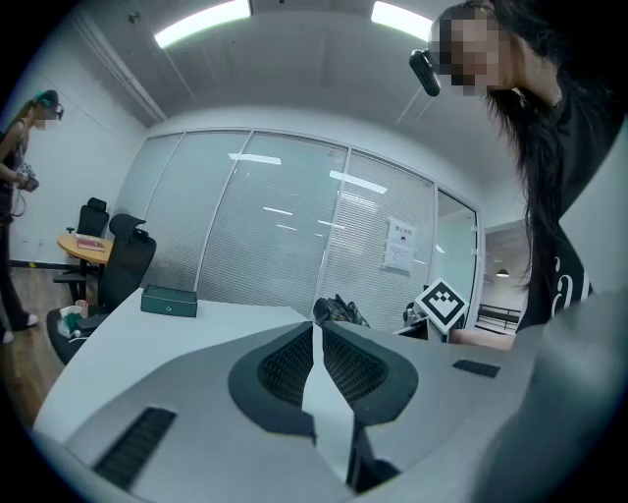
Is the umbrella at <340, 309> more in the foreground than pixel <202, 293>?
Yes

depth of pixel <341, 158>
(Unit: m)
1.3 m

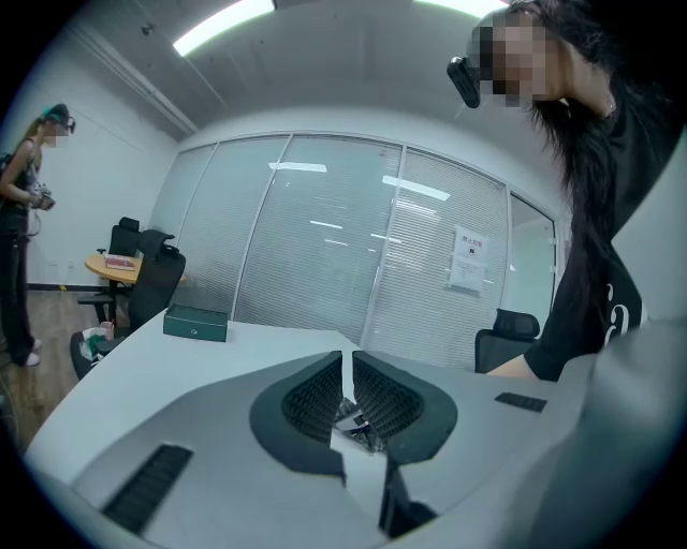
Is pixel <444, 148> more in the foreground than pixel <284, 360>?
No

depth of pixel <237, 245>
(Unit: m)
1.2 m

